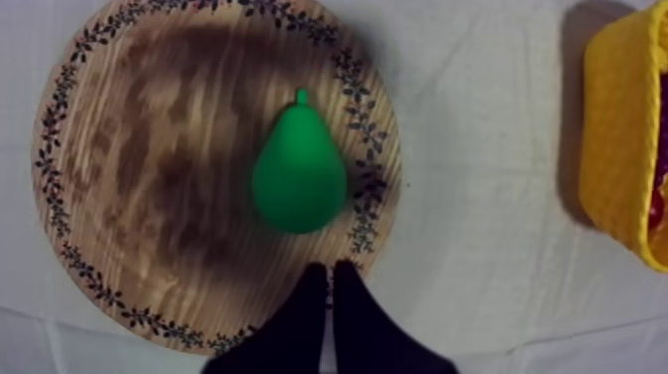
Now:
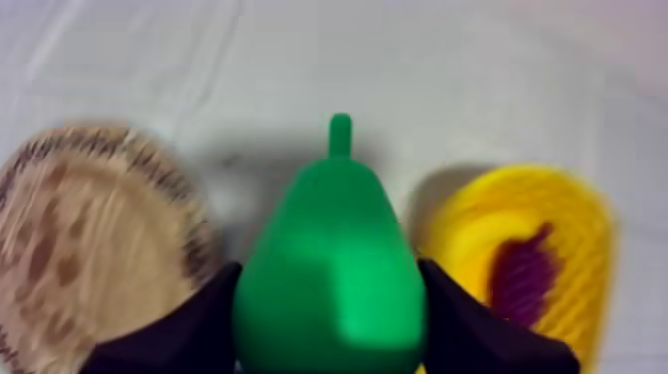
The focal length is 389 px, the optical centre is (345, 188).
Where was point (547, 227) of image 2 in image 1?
out of view
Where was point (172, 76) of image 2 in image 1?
out of view
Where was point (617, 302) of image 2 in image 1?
out of view
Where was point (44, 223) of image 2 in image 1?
[129, 116]
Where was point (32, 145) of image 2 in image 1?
[93, 26]
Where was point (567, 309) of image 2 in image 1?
out of view
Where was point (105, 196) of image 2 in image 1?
[217, 57]
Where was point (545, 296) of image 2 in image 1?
out of view
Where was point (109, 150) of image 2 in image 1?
[213, 0]
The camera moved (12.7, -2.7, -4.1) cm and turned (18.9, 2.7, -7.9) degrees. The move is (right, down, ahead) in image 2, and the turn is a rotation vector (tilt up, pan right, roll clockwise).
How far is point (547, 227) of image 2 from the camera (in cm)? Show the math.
Match in image 1: out of view, so can't triangulate
Depth by eye ~ 34.2 cm
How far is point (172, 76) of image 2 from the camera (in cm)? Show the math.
Match in image 1: out of view, so can't triangulate
Depth by eye ~ 33.8 cm
